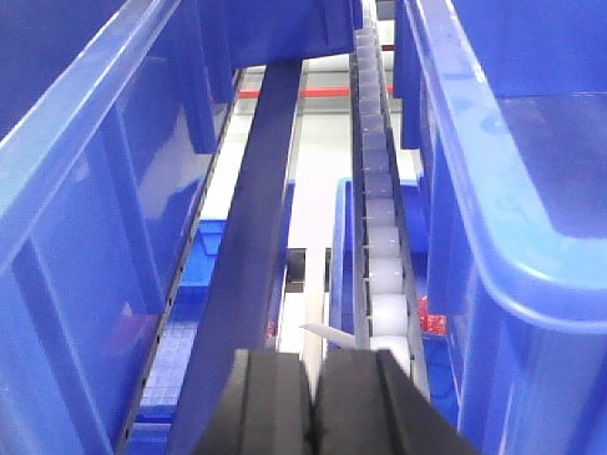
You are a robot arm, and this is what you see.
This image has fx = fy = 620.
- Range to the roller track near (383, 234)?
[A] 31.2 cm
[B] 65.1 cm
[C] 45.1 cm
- C
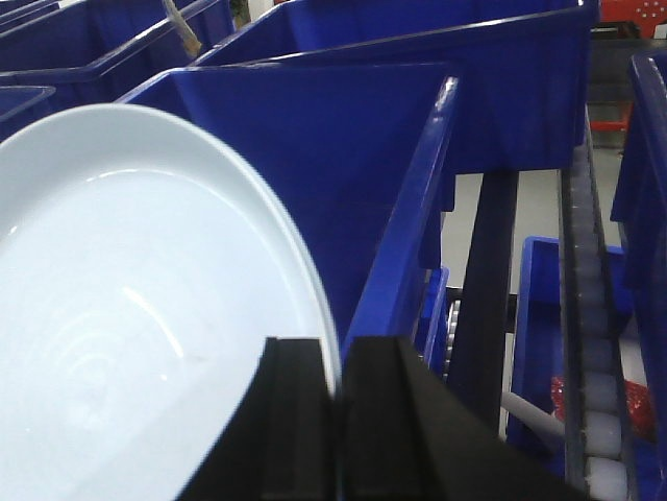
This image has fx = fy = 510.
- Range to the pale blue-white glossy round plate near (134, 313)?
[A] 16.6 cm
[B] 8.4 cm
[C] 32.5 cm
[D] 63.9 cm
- A
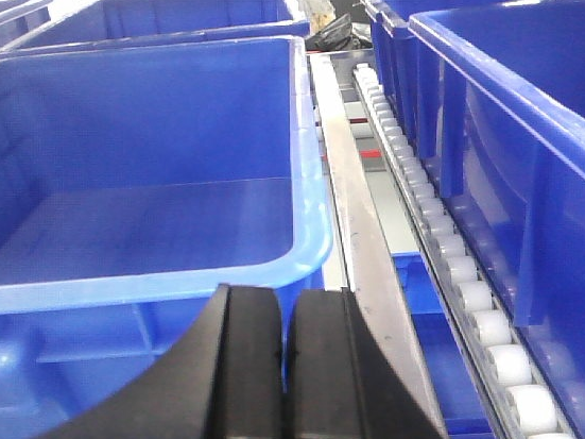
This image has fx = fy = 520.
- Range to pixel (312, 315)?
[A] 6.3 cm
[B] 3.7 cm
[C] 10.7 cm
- C
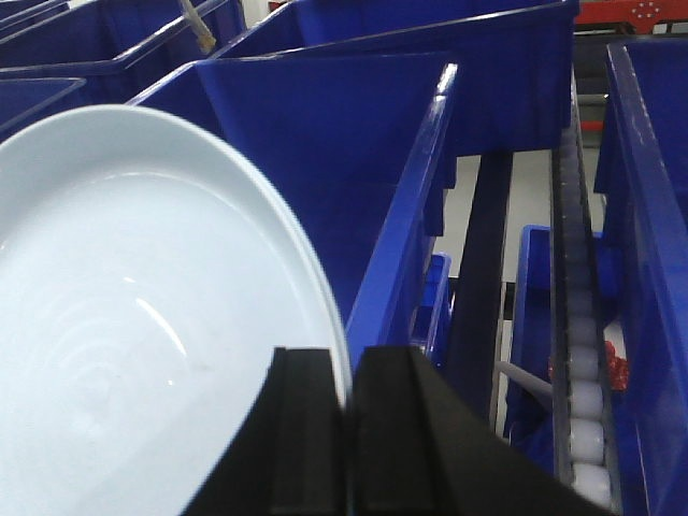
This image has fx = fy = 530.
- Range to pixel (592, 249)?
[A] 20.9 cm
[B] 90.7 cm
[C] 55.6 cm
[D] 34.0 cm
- C
